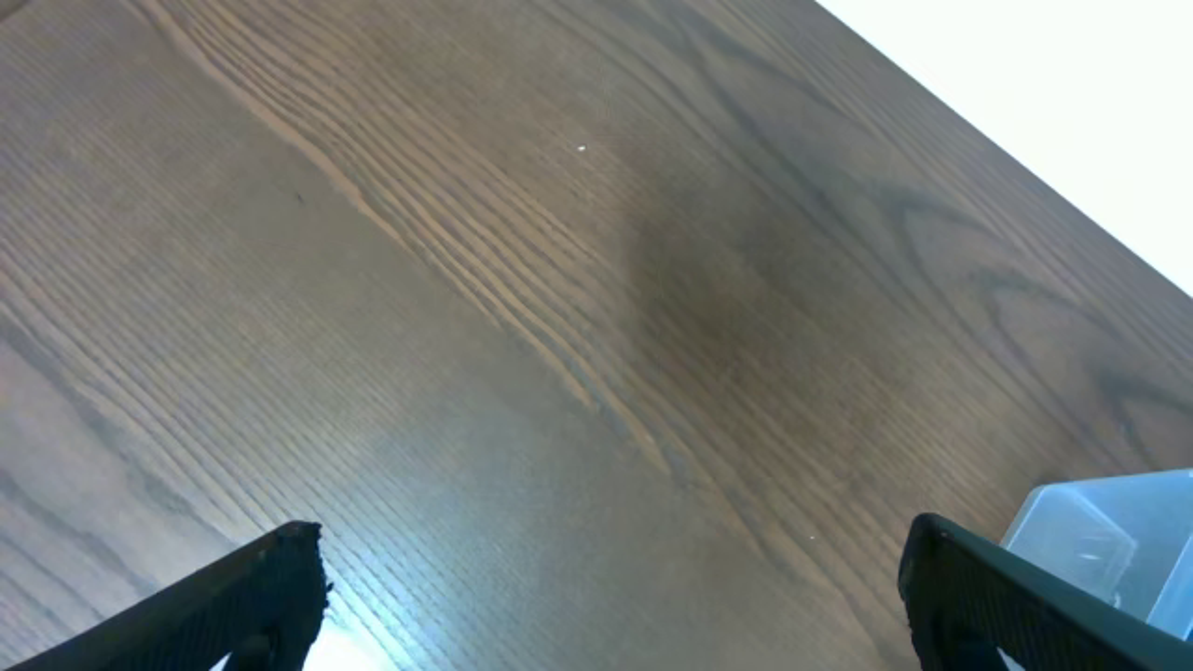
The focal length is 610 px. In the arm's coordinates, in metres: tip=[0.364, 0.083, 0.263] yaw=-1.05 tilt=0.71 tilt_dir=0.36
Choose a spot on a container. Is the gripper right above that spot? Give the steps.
Container: at (1100, 530)
Where the gripper would land: (534, 502)
Offset right in the image: about 0.366 m
Offset up in the image: about -0.017 m
Image right, in the arm's axes = (cos(yaw), sin(yaw)) = (cos(-1.05), sin(-1.05)) = (0.498, -0.867)
Image up, in the arm's axes = (-sin(yaw), cos(yaw)) = (0.867, 0.498)
Move = offset right * image right + offset up * image up = 0.366 * (0.498, -0.867) + (-0.017) * (0.867, 0.498) = (0.168, -0.326) m
Goal = tip + move = (0.364, 0.083) + (0.168, -0.326) = (0.532, -0.243) m
Distance to move = sqrt(0.168^2 + (-0.326)^2) = 0.367 m
Lined up (within 0.02 m)? 0.367 >= 0.02, so no
